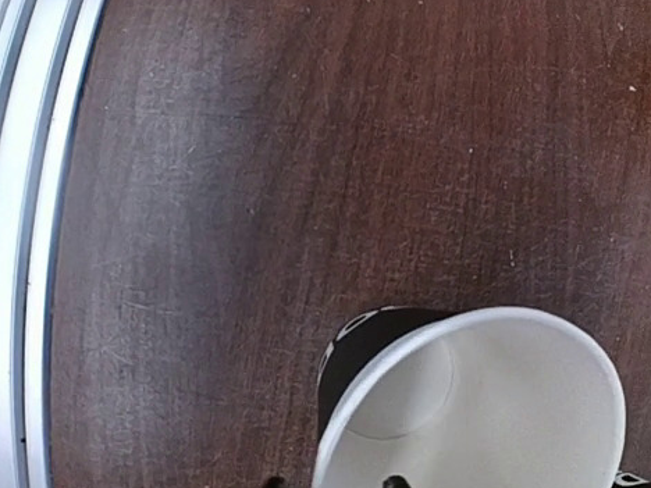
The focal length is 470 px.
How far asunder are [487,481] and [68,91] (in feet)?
0.79

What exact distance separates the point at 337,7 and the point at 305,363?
0.17 metres

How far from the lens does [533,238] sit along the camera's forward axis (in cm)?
21.7

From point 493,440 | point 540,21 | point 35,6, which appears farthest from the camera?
point 540,21

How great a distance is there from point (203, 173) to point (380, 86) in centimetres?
8.9

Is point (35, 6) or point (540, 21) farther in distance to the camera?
point (540, 21)

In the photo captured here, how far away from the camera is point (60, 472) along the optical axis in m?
0.20

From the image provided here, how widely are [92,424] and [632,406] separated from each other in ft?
0.96

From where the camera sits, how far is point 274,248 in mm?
206

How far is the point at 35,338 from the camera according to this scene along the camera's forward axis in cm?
19.5

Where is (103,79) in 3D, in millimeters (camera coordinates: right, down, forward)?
(-105, -77, 197)

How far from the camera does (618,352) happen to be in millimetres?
223

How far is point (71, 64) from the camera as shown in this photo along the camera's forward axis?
19.5 cm

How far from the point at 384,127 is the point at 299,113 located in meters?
0.04

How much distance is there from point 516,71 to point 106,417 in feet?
0.87

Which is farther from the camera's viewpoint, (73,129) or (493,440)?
(73,129)

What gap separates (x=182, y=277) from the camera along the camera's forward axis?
0.20 m

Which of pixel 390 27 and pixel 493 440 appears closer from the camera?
pixel 493 440

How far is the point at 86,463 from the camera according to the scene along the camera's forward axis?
19.8 centimetres

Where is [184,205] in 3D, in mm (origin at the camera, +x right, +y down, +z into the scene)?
(-62, -17, 202)

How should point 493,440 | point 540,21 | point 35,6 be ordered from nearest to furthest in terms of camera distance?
point 493,440 → point 35,6 → point 540,21

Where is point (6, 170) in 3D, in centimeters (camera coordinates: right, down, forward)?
(-15.5, -3.6, 19.1)

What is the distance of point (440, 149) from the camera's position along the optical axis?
212 millimetres
